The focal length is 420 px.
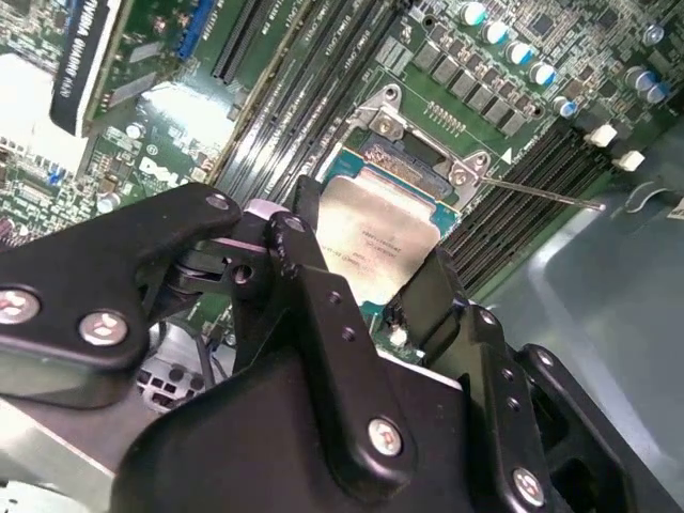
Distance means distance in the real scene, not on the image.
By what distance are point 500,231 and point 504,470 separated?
18.2 centimetres

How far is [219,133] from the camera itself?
0.676 feet

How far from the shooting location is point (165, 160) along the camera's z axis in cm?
21.5

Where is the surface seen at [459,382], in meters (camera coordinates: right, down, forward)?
(0.028, 0.030, 0.098)

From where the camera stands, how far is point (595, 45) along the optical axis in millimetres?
183

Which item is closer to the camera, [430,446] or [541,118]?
[430,446]

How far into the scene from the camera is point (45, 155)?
0.208 m

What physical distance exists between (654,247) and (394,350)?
158mm

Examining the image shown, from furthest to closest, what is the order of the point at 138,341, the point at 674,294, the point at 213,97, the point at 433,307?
the point at 213,97 > the point at 674,294 > the point at 433,307 > the point at 138,341

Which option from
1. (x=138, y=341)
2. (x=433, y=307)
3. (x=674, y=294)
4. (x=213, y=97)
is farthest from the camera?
(x=213, y=97)

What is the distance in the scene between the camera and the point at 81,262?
6.8cm

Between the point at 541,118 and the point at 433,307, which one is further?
the point at 541,118

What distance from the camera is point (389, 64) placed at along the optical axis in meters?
0.188

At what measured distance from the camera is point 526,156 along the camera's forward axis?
0.209m

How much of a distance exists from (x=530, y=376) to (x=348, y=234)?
2.76 inches

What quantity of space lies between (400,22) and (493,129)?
0.066 m

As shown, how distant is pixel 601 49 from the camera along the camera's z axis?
184 mm

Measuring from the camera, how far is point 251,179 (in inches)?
8.54

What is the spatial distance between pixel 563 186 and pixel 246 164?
16.2 centimetres

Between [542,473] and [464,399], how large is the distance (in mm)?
21

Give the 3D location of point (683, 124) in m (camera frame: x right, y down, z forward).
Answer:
(0.162, -0.061, 0.197)

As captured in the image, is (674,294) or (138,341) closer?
(138,341)

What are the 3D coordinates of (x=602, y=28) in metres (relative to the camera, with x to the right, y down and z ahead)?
(0.112, -0.097, 0.179)
